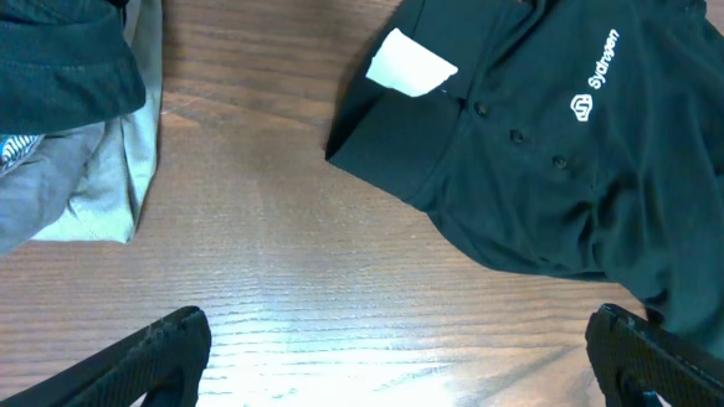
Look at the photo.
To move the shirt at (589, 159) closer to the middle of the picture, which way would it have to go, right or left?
Left.
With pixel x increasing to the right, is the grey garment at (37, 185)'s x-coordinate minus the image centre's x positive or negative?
Negative.
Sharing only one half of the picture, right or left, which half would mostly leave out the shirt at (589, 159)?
Left.
